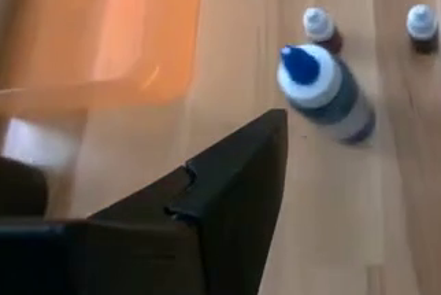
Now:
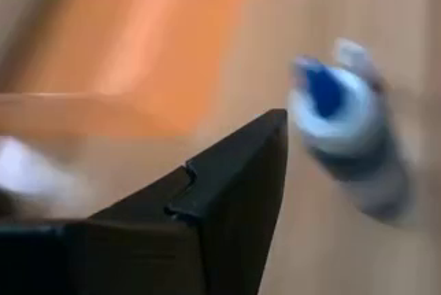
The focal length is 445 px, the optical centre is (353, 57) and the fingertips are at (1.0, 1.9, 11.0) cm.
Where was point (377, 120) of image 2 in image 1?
[344, 78]
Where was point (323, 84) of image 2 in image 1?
[297, 61]
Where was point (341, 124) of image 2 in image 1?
[316, 86]
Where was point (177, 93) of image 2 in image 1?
[164, 67]
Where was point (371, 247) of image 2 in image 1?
[344, 170]
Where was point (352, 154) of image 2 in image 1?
[326, 104]
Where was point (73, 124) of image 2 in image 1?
[74, 102]
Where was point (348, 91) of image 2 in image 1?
[317, 62]
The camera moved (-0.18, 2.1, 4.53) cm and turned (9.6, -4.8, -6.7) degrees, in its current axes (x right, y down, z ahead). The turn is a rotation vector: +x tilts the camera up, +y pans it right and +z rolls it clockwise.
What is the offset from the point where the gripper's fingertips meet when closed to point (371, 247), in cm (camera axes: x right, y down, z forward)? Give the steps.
Match in image 1: (344, 170)
Lens distortion: small
Corrected for the turn = (344, 170) rotated by (-9.6, 4.8, 6.7) degrees = (363, 254)
Disparity in x = 363 - 371 = -8 px, too small to triangulate
Estimated depth ~ 21.3 cm
Right of the camera = (x - centre x) * depth / focal length = (371 - 353) * 21.3 / 445 = 0.9 cm
Down from the camera = (y - centre y) * depth / focal length = (247 - 57) * 21.3 / 445 = 9.1 cm
From the fingertips = (right, down, depth) - fingertips = (0.9, 9.1, 21.3) - (1.0, 1.9, 11.0) = (-0.1, 7.2, 10.3) cm
Between the fingers? no
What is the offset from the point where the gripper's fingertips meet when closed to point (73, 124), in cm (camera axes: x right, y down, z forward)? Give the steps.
Match in image 1: (74, 102)
Lens distortion: small
Corrected for the turn = (74, 102) rotated by (-9.6, 4.8, 6.7) degrees = (110, 145)
Disparity in x = 110 - 73 = 37 px
Pixels from centre = 110 - 353 = -243 px
Depth = (focal length * move right - pixels from centre * move ahead) / disparity = (445 * (-0.18) - (-243) * 4.53) / 37 = (-80.1 - (-1100.79)) / 37 = 1020.69 / 37 = 27.6 cm
Right of the camera ~ -17.6 cm
Down from the camera ~ 4.2 cm
From the fingertips = (right, down, depth) - fingertips = (-17.6, 4.2, 27.6) - (1.0, 1.9, 11.0) = (-18.6, 2.3, 16.6) cm
Between the fingers? no
